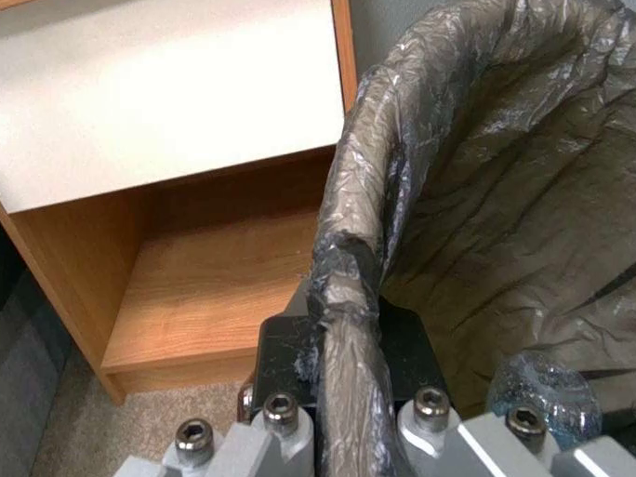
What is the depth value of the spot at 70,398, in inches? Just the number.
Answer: 25.8
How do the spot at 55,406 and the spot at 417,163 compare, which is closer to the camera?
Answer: spot at 417,163
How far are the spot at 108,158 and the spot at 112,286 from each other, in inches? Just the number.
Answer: 10.2
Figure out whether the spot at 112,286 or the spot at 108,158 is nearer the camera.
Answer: spot at 108,158
